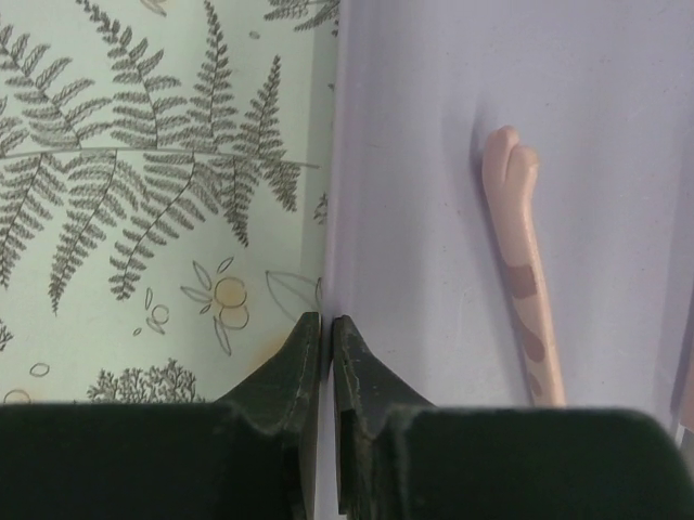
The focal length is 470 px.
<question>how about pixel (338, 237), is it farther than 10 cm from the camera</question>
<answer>Yes</answer>
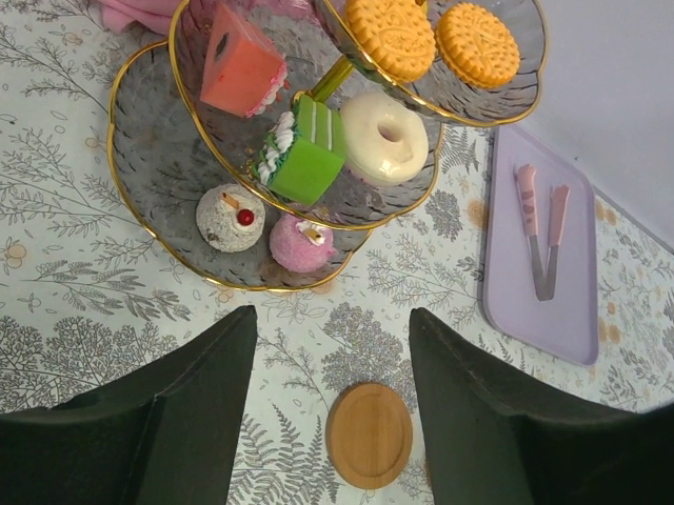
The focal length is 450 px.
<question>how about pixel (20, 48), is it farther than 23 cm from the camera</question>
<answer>Yes</answer>
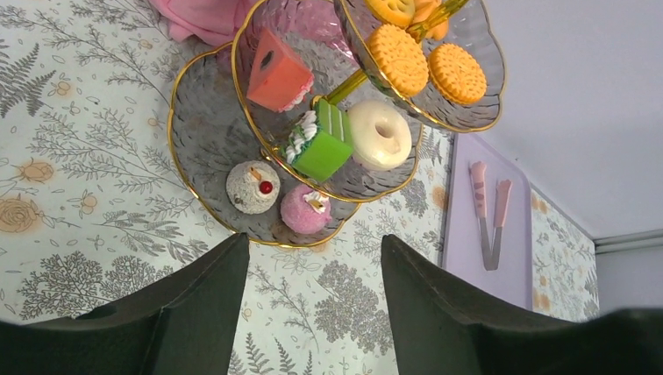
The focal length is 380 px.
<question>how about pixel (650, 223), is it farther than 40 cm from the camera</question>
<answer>Yes</answer>
